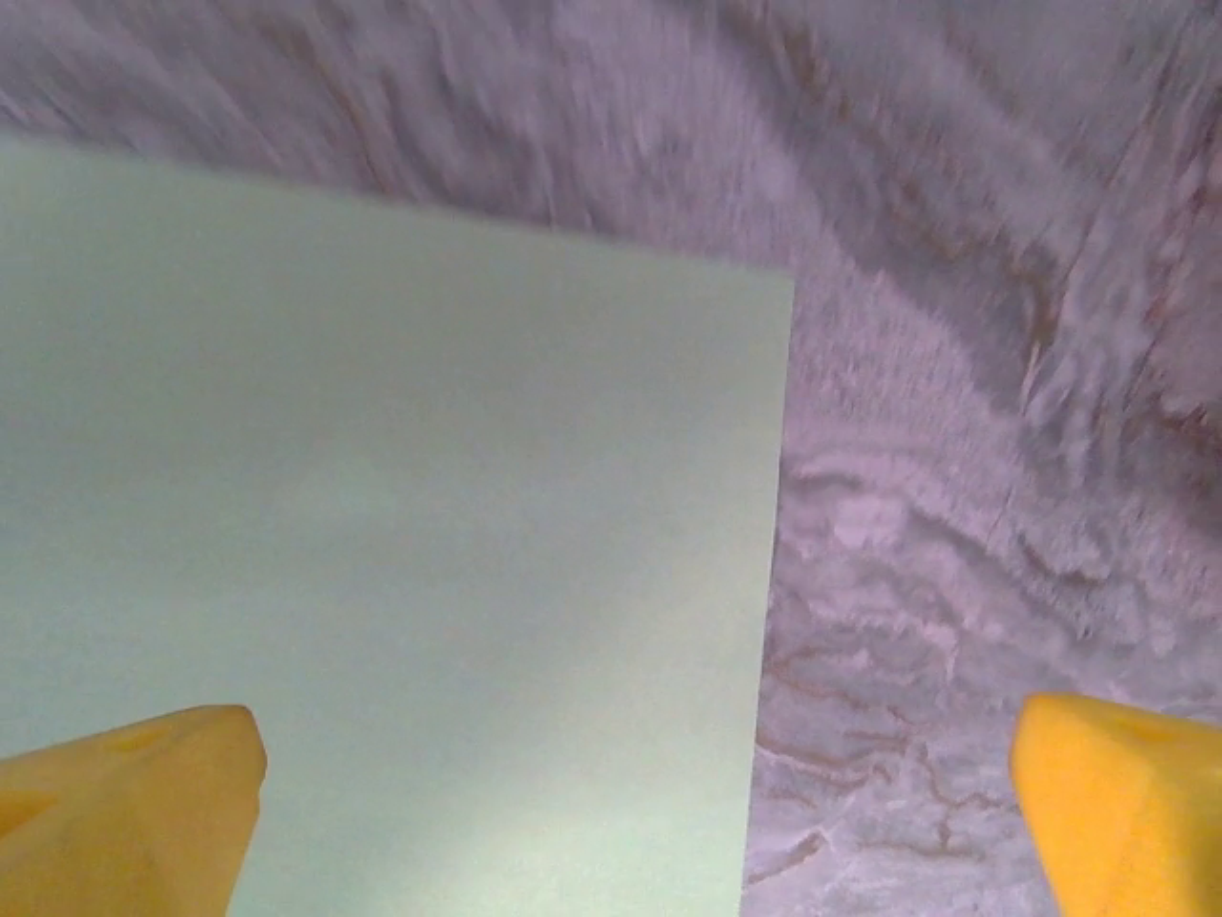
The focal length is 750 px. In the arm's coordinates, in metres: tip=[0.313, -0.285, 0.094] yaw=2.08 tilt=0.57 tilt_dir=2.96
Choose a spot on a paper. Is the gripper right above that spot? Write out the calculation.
Paper: at (405, 482)
Spot straight below the gripper: (495, 609)
Gap right in the picture: about -0.019 m
Gap up in the picture: about 0.029 m
Picture right, in the arm's axes = (cos(yaw), sin(yaw)) = (cos(2.08), sin(2.08)) = (-0.487, 0.873)
Picture up, in the arm's axes = (-sin(yaw), cos(yaw)) = (-0.873, -0.487)
Move = gap right * picture right + gap up * picture up = -0.019 * (-0.487, 0.873) + 0.029 * (-0.873, -0.487) = (-0.016, -0.031) m
Goal = tip + move = (0.313, -0.285) + (-0.016, -0.031) = (0.297, -0.316) m
Distance to move = sqrt((-0.016)^2 + (-0.031)^2) = 0.035 m
Lined up (within 0.02 m)? 0.035 >= 0.02, so no
